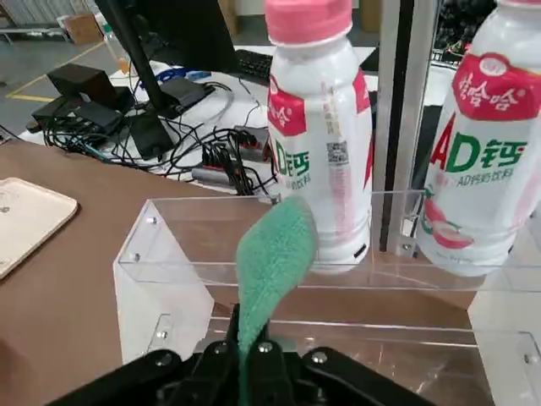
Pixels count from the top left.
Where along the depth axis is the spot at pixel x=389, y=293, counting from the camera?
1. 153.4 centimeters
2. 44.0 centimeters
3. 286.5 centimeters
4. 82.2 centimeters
2. 44.0 centimeters
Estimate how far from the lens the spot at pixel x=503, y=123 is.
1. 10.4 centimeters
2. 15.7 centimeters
2. 15.7 centimeters
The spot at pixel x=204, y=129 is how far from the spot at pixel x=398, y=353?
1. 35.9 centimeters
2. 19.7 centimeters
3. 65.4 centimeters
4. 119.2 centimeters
3. 65.4 centimeters
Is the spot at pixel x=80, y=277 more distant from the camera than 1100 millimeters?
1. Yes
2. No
2. No
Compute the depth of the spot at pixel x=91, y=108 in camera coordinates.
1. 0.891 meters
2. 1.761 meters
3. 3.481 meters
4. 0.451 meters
1. 0.891 meters
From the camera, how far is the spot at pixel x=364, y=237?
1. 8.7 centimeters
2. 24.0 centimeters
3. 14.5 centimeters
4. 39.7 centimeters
2. 24.0 centimeters
